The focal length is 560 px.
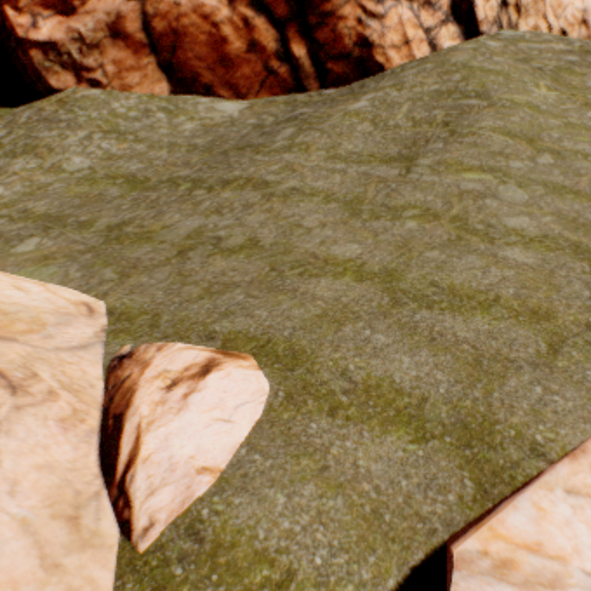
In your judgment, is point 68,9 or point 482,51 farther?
point 68,9

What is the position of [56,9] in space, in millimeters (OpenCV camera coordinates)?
(-11169, -13829, 29440)

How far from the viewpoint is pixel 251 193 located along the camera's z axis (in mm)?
16432

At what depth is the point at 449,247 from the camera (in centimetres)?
1182

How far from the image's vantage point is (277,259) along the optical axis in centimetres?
1257

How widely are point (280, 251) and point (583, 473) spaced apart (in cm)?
853

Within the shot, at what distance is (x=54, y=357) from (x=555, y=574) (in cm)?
853

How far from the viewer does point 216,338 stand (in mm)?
10420

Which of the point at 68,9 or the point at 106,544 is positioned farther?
the point at 68,9

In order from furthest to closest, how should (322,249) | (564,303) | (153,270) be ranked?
(153,270) > (322,249) > (564,303)

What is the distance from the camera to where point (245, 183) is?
56.6 ft

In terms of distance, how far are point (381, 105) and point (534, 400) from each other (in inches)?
655

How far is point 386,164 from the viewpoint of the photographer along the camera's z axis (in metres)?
16.8

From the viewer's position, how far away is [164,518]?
6.87 m

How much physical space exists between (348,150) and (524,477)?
45.9ft

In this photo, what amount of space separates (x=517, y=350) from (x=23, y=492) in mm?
6919

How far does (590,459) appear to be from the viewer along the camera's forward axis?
5887mm

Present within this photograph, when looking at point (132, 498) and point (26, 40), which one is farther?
point (26, 40)

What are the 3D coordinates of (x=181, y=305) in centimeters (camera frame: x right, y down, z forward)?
(-217, 19, 1183)

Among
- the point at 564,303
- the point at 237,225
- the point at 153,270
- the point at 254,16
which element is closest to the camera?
the point at 564,303

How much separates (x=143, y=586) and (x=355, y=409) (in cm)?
330

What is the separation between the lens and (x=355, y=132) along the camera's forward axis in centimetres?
1984

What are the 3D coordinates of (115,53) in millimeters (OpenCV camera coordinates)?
(-8149, -11426, 28175)
